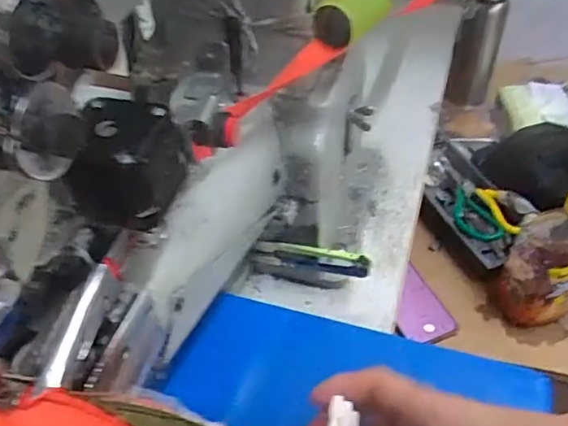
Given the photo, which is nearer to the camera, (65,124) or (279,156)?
(65,124)

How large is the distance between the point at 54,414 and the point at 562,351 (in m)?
0.667

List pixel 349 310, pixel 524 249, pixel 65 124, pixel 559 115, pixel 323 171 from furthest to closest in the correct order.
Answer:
1. pixel 559 115
2. pixel 524 249
3. pixel 349 310
4. pixel 323 171
5. pixel 65 124

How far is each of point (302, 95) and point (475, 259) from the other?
0.537 metres

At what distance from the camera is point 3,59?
14.4 cm

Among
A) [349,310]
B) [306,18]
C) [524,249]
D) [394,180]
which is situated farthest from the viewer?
[524,249]

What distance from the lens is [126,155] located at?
0.743 feet

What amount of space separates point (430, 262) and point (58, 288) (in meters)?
0.654

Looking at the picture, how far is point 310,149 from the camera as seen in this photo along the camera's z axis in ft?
1.373

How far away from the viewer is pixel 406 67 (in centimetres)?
73.4

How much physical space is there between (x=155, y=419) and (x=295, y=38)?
0.261 m

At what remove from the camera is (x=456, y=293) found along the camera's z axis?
80.4 centimetres

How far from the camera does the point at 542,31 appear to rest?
1.351m

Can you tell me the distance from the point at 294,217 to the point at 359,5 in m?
0.166

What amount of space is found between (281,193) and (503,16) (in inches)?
29.45

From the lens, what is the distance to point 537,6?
1313 mm

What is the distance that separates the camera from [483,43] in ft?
3.206

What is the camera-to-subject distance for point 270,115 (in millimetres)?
410

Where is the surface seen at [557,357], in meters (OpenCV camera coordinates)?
(0.349, 0.184, 0.719)

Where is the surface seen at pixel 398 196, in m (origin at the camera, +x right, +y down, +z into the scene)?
(0.120, -0.017, 0.584)

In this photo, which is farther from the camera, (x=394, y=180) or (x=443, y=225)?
(x=443, y=225)

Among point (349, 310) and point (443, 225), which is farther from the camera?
point (443, 225)

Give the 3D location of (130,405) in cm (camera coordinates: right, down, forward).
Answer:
(-6.9, 8.6, 25.5)
